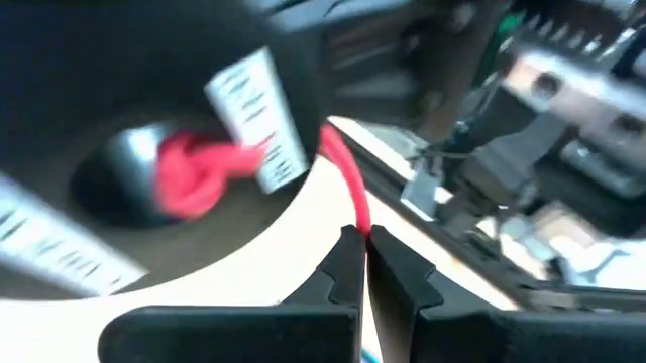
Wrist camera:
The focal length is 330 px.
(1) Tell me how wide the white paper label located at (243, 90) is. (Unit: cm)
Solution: 1.2 cm.
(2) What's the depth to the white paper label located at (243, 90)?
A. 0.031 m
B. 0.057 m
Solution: B
